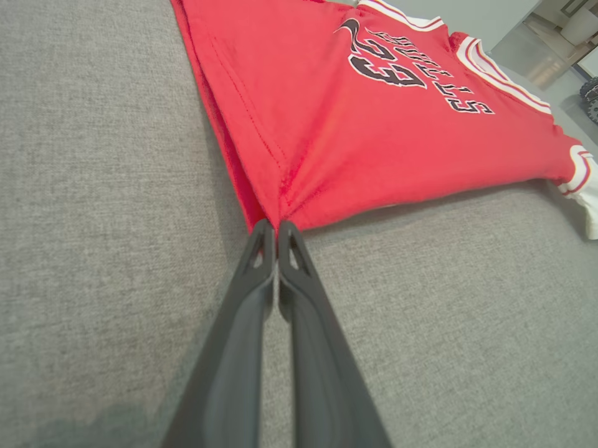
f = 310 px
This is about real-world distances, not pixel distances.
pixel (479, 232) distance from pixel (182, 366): 8 inches
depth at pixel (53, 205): 4 inches
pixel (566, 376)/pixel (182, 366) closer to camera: Pixel (182, 366)
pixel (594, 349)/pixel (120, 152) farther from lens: Pixel (594, 349)
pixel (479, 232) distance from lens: 8 inches
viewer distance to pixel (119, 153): 5 inches
